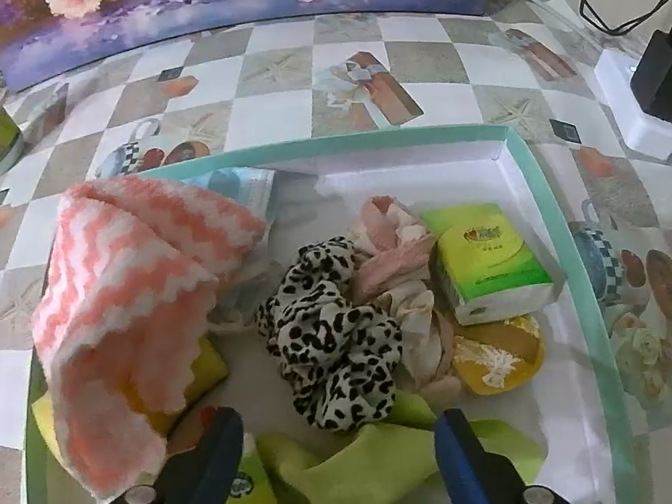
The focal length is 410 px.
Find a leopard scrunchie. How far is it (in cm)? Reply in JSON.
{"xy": [328, 331], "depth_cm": 15.1}
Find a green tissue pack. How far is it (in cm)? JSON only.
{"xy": [489, 264], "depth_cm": 17.5}
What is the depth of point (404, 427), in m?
0.153
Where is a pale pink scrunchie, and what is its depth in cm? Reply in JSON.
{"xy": [395, 251], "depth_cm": 17.7}
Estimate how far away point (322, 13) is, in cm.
34.5
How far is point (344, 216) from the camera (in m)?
0.233
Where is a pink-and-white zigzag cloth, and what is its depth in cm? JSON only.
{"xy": [127, 305], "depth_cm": 12.6}
